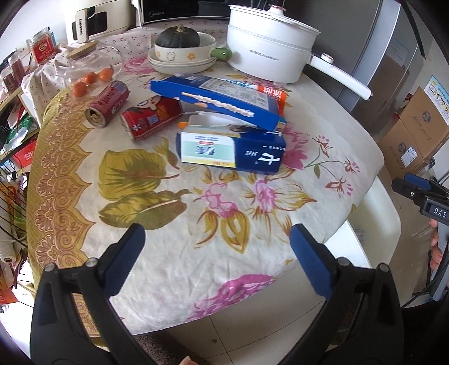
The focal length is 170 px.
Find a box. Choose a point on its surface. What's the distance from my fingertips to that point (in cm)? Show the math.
Where the fingertips would meet: pixel (216, 221), depth ≈ 13.1 cm
Box: pixel (237, 147), depth ≈ 20.0 cm
Ahead = object depth - fingertip depth = 20.0 - 13.1 = 6.9 cm
Right of the fingertips ≈ 2.5 cm
Down from the fingertips ≈ -6.9 cm
Straight-line distance = √(ahead² + right² + down²) = √(6.9² + 2.5² + (-6.9)²) = 10.1 cm
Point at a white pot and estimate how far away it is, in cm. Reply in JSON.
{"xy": [270, 46], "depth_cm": 27.5}
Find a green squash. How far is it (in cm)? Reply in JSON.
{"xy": [175, 37], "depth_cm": 27.6}
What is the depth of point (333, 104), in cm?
37.2
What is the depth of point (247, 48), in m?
0.302
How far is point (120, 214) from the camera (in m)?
0.184
